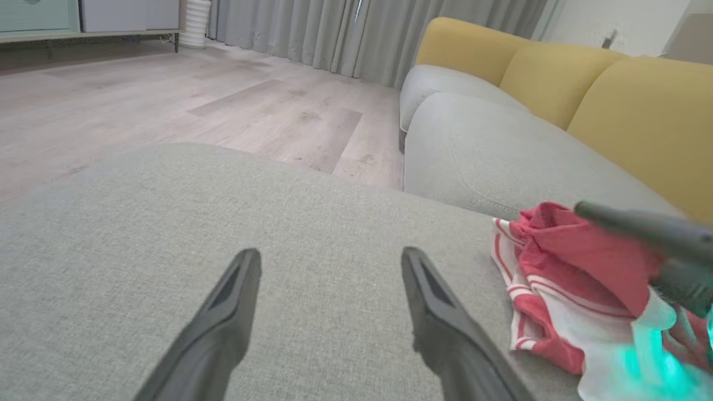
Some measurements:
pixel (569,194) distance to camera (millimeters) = 663
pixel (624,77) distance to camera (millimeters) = 1323
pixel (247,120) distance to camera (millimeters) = 1675
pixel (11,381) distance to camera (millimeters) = 137
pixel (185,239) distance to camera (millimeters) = 251
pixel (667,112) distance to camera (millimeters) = 1060
